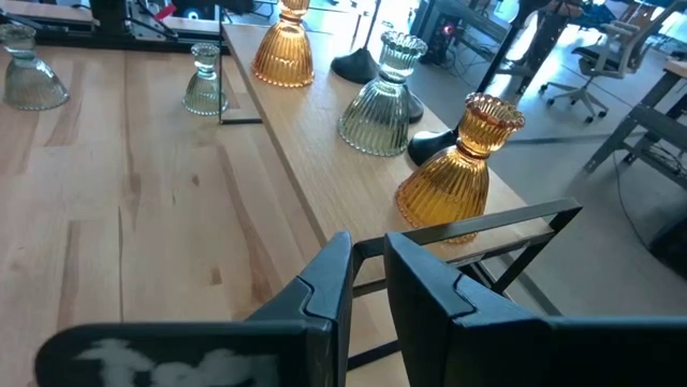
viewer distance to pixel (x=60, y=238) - 0.34 m
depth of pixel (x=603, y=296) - 1.66 m
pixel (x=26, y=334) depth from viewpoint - 0.27 m
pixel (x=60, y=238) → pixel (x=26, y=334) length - 0.10 m
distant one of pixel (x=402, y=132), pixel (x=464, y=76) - pixel (x=464, y=76)
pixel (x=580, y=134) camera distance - 3.04 m
